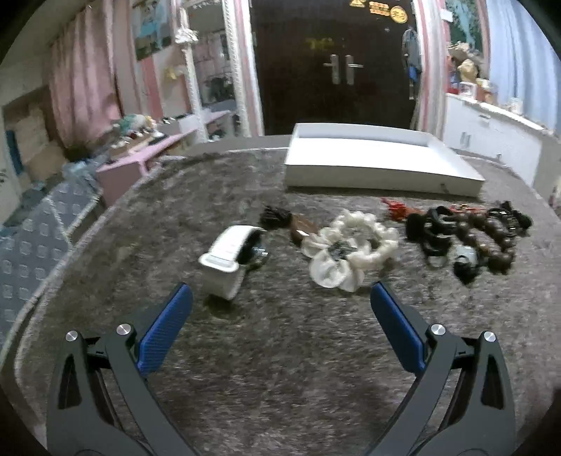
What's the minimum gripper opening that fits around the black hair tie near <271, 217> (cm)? 2.3 cm
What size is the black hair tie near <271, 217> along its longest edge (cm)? 3.3 cm
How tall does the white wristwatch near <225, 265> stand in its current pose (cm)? 3.6 cm
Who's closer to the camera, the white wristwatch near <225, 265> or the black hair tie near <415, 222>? The white wristwatch
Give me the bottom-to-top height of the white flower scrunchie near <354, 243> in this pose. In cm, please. 3.1 cm
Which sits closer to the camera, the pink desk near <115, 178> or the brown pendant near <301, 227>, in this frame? The brown pendant
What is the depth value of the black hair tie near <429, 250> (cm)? 17.4 cm
